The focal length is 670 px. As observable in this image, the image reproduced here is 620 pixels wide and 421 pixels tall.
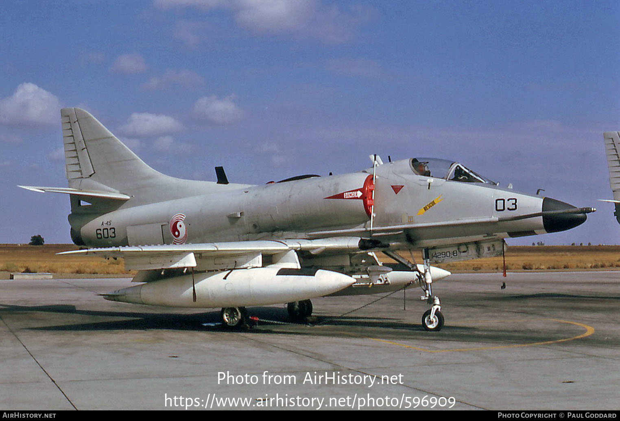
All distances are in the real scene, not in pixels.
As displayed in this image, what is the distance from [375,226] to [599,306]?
29.0ft

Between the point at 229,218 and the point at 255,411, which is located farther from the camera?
the point at 229,218

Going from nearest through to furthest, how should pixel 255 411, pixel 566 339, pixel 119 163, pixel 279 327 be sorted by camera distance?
pixel 255 411, pixel 566 339, pixel 279 327, pixel 119 163

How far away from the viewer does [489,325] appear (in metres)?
14.3

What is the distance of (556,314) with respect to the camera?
16.5 metres

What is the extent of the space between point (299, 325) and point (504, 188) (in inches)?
204

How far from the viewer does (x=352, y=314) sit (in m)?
16.8

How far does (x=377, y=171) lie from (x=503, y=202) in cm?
262

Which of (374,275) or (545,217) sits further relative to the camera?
(374,275)

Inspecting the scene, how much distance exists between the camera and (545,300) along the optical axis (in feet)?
68.1

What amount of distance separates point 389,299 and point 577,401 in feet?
48.8

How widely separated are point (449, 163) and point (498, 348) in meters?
4.14

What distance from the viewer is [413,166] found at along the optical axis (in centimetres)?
1344

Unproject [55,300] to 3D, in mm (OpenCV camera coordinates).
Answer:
(-7949, 2815, 20875)

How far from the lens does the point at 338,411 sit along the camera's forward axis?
641cm

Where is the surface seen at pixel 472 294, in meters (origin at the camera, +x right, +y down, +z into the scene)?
(5.63, 2.92, 23.14)

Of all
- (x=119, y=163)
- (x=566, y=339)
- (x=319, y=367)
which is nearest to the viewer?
(x=319, y=367)

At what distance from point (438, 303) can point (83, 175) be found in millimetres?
9947

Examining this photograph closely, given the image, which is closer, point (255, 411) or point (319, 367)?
point (255, 411)

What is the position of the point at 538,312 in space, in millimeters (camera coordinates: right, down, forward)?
(5864, 2601, 17125)

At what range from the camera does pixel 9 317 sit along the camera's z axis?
1598 cm

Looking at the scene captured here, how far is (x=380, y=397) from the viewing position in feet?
22.9

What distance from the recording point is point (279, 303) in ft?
40.9
